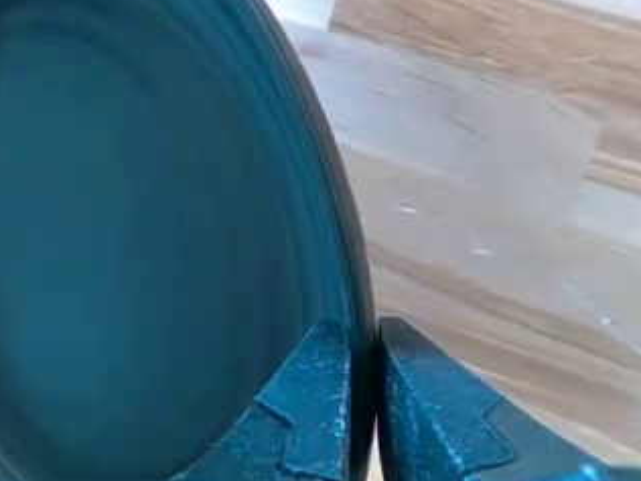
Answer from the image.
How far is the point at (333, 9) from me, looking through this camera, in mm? Close to 282 mm.
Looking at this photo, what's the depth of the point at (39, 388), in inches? Somewhere near 6.6 in.
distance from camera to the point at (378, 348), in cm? 9.4 cm from the camera.
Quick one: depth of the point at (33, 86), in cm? Somewhere near 15.2 cm.
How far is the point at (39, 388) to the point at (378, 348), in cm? Around 11.1 cm.
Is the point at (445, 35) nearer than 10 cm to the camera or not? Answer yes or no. no
